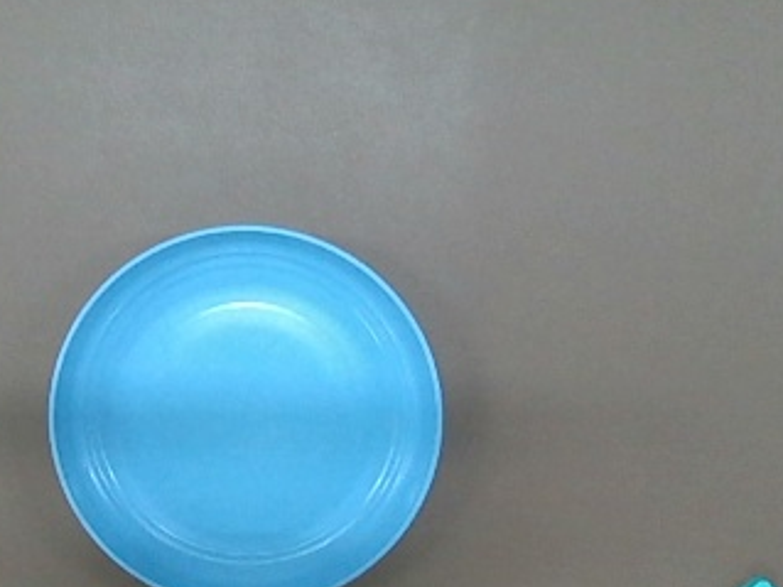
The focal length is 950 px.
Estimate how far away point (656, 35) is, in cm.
47.0
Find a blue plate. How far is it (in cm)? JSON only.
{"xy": [246, 394], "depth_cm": 49.6}
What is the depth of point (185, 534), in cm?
50.6
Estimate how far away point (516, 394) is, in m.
0.50
